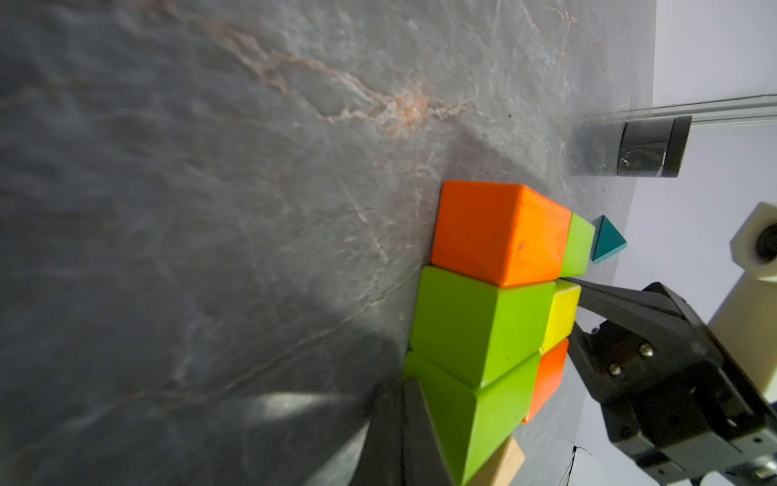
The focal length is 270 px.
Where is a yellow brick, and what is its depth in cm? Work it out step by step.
Location: (567, 290)
Edges: (554, 346), (569, 282)
Span in the image = √((569 - 554)² + (346 - 282)²) = 66 px
Physical span ≈ 3.2 cm
Distance = focal length × physical span / span in the image = 270 × 3.2 / 66 = 13.1 cm
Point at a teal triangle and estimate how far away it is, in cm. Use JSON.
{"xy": [611, 241], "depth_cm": 34.0}
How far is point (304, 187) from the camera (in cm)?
6.4
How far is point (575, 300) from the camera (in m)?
0.155
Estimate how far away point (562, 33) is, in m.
0.158
